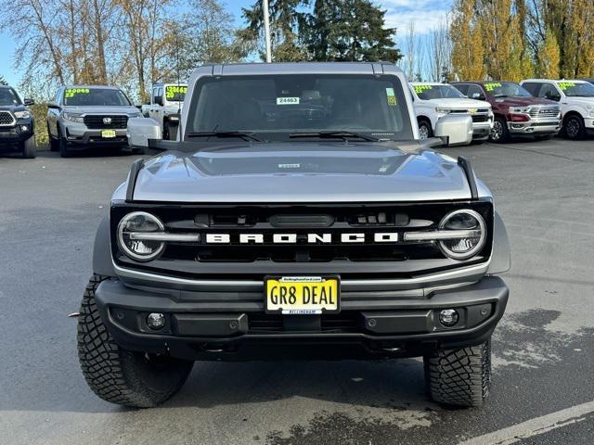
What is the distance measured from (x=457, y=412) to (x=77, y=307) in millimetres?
3172

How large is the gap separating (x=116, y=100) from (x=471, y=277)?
16769 mm

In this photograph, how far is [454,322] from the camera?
2854 mm

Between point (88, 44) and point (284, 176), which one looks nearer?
point (284, 176)

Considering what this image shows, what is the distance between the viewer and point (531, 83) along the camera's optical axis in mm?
21516

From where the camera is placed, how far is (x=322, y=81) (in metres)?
4.52

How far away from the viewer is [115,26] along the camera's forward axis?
91.9ft

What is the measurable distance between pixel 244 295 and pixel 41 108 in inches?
958

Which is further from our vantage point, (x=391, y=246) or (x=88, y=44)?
(x=88, y=44)

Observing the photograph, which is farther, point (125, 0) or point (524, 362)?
point (125, 0)

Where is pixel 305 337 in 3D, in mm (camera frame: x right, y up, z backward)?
(37, -489, -2812)

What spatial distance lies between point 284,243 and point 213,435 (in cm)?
110

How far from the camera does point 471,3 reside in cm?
3622

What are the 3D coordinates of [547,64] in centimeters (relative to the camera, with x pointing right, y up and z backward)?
(1358, 859, -3609)

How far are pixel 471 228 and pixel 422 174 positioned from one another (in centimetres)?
37

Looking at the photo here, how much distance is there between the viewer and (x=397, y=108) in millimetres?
4461

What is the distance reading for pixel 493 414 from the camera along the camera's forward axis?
340 cm

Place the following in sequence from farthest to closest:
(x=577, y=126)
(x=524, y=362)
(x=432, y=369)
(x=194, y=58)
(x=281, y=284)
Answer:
(x=194, y=58) → (x=577, y=126) → (x=524, y=362) → (x=432, y=369) → (x=281, y=284)

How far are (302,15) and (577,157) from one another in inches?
1236

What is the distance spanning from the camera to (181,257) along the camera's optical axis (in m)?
2.89

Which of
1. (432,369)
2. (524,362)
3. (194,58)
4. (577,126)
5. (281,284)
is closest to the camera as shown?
(281,284)

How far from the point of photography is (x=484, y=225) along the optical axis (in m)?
2.91

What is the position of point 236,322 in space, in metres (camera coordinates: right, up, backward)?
(-0.25, -0.42, -2.78)
